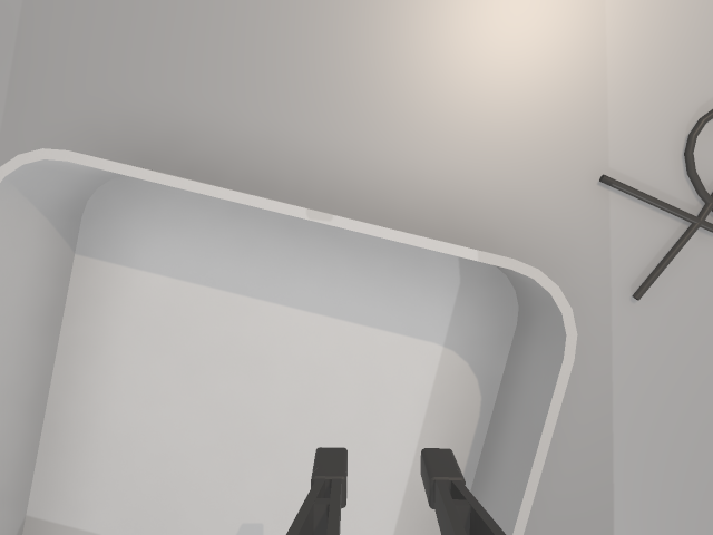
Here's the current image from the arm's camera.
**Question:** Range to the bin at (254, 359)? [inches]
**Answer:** 10.1 inches

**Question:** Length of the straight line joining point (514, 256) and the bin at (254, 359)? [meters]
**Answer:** 0.141 meters

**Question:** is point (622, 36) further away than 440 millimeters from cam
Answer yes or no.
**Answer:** no

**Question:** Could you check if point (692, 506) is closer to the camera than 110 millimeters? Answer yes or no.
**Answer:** no

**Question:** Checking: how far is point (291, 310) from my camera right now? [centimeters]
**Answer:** 25.4 centimeters

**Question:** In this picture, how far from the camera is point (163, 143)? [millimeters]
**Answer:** 252 millimeters

